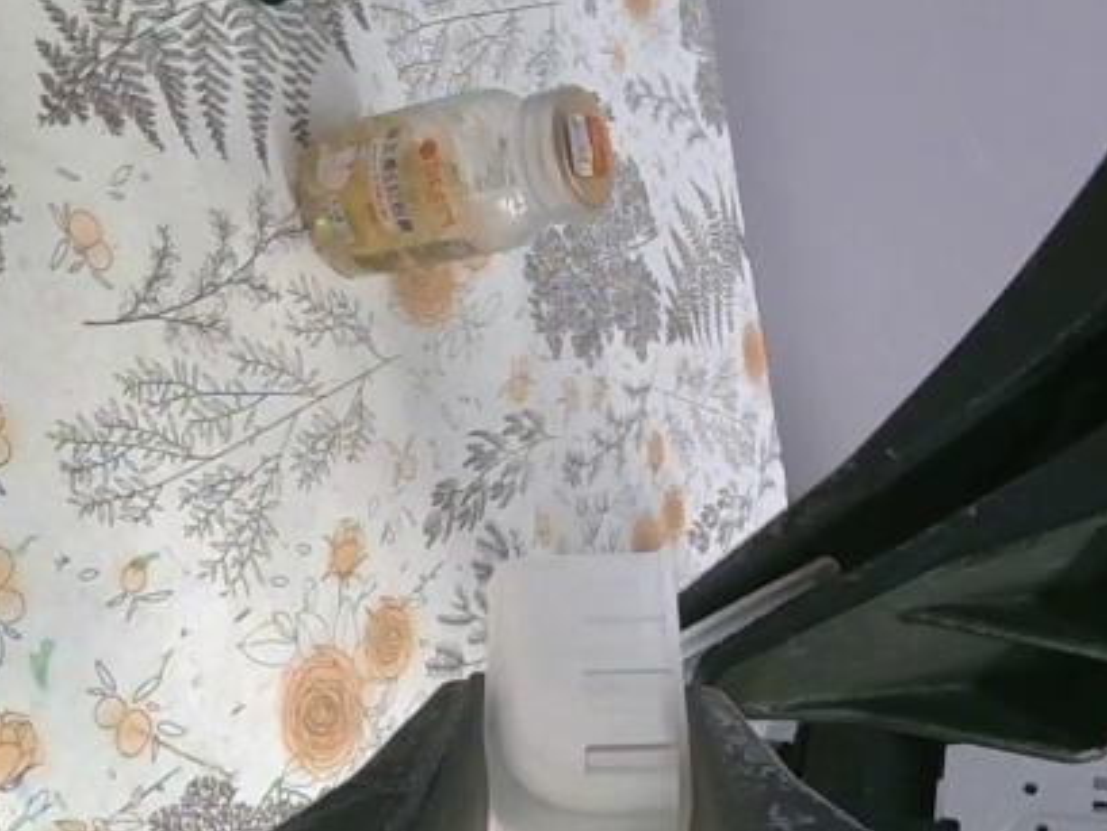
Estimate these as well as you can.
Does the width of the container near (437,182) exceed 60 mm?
no

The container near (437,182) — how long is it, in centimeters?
~10.3 cm

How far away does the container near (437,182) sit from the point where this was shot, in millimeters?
~357 mm

